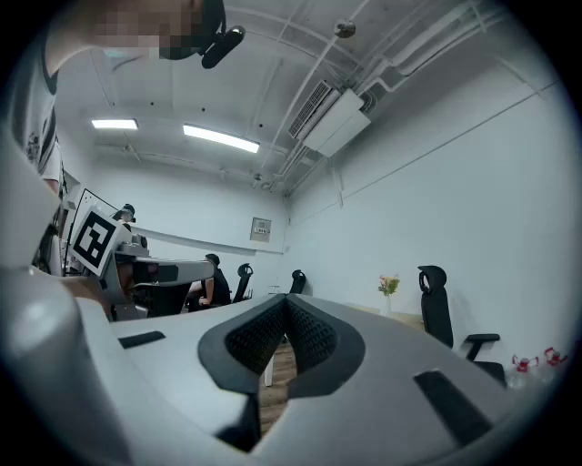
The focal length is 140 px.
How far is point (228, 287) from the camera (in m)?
1.638
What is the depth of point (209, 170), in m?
2.851
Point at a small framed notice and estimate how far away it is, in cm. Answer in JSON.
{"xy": [262, 229], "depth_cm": 317.8}
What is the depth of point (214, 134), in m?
1.609
